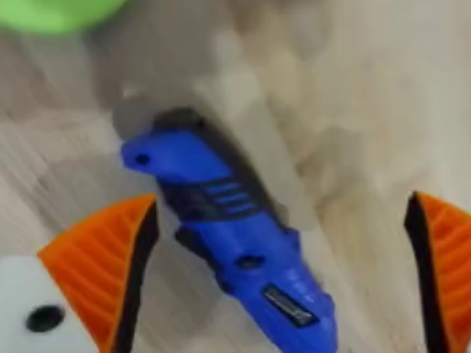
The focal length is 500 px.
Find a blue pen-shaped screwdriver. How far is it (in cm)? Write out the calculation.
Position in the image: (231, 251)
Opposite edges: (209, 266), (278, 215)
Size in pixels = √((278 - 209)² + (266 - 215)²) = 86 px
True size ≈ 4.8 cm
Depth = focal length × true size / size in pixels = 500 × 4.8 / 86 = 27.9 cm
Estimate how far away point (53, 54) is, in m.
0.232
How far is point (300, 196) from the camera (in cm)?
31.9
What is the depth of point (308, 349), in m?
0.325
